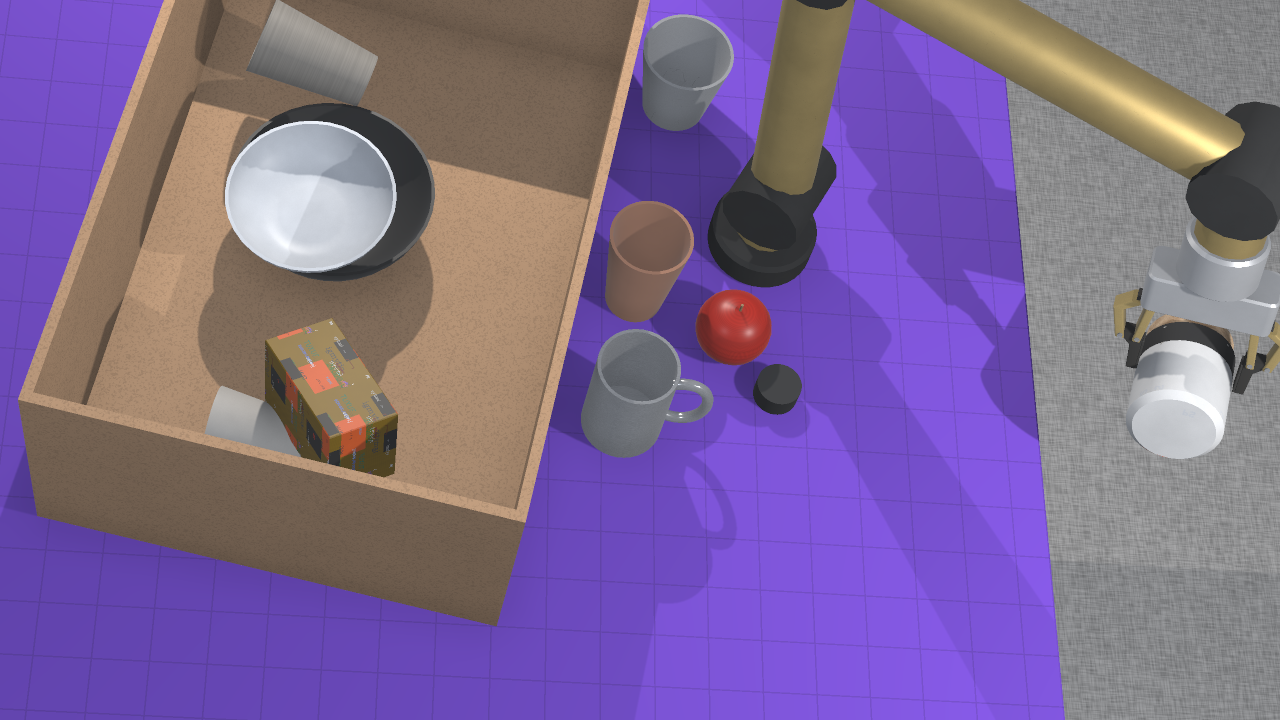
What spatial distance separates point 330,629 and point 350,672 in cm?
4.2

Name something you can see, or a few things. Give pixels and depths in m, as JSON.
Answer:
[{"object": "box", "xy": [330, 400], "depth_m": 1.940}]

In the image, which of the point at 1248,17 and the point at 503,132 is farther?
the point at 1248,17

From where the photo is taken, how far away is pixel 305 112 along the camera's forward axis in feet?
7.097

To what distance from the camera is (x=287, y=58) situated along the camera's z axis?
2126 millimetres

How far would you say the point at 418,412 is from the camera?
2107 mm

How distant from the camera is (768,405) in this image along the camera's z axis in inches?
84.79

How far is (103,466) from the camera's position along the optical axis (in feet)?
6.218

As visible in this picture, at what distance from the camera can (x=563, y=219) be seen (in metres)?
2.224

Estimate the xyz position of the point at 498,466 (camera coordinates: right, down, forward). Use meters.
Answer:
(-0.125, 0.094, 2.095)

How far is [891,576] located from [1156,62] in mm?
1657

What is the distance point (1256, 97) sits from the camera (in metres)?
3.536

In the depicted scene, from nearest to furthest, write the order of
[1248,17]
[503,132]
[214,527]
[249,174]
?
1. [214,527]
2. [249,174]
3. [503,132]
4. [1248,17]

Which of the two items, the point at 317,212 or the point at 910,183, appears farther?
the point at 910,183

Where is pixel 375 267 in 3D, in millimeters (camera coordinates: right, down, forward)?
(-233, -82, 2094)

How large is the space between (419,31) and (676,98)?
0.267m

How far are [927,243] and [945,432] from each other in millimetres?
202

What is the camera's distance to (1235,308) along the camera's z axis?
1.975 metres
